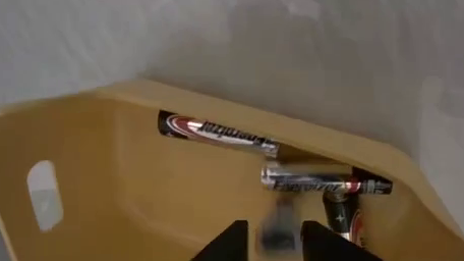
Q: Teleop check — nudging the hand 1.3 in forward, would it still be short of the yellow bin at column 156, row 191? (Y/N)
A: Y
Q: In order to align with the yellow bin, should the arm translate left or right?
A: left
